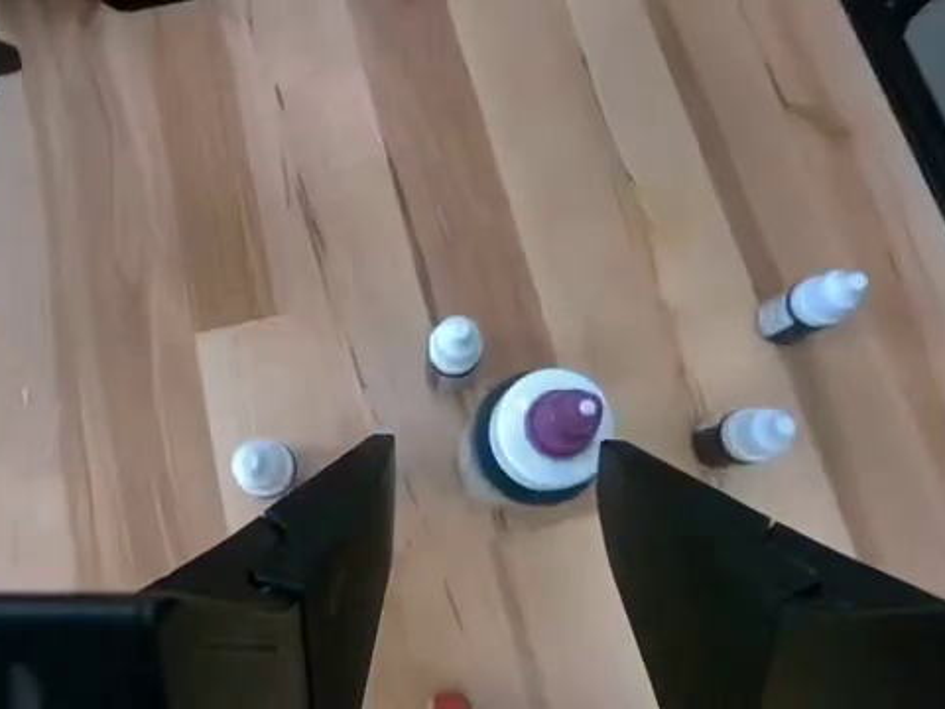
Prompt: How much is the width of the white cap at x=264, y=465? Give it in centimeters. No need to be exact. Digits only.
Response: 2

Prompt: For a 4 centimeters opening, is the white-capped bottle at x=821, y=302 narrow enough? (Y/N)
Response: Y

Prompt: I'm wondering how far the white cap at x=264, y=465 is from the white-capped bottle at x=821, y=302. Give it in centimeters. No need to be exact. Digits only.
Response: 19

